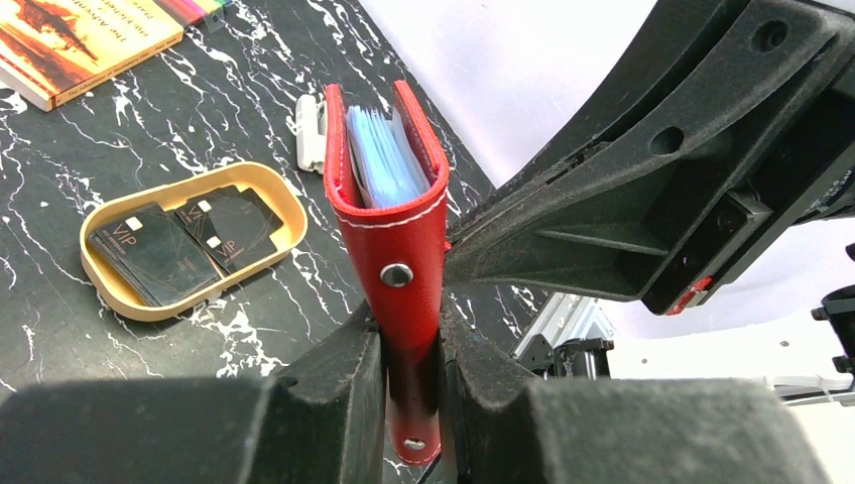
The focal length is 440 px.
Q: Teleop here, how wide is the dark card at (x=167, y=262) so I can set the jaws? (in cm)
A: approximately 5.5cm
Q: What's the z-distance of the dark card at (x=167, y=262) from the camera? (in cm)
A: approximately 37.2cm
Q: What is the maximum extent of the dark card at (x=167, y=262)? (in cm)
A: approximately 8.7cm
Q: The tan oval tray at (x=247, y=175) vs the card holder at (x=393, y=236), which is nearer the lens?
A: the card holder
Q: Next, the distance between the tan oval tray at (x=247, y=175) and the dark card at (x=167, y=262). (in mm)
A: approximately 127mm
